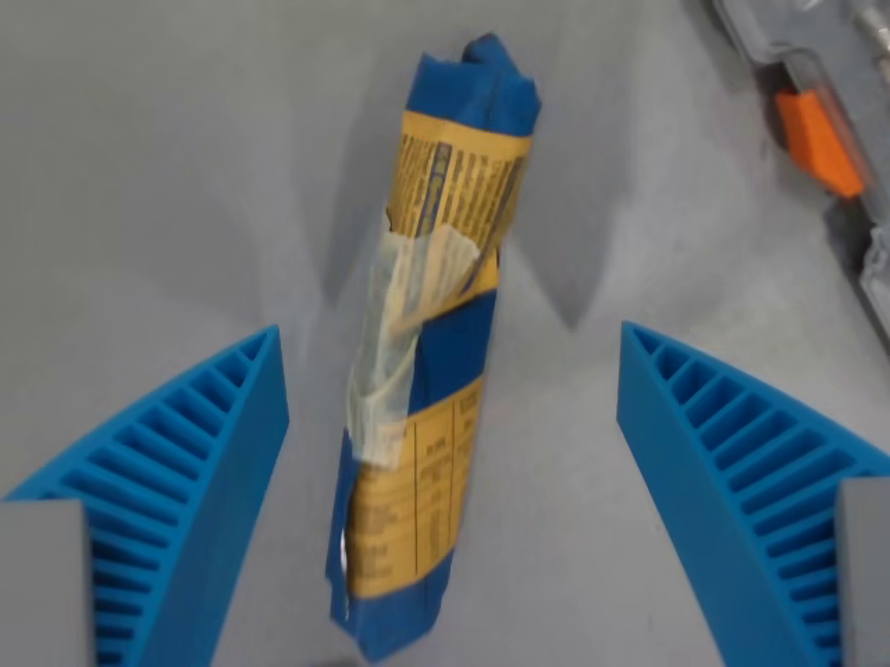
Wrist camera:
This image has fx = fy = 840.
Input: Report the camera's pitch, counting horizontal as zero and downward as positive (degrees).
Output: 70
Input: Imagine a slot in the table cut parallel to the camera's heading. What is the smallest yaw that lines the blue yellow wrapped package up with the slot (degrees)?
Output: 10
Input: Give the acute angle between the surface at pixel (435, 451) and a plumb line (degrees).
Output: 40
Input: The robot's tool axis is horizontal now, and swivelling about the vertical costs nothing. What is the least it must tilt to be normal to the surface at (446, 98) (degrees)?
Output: 48
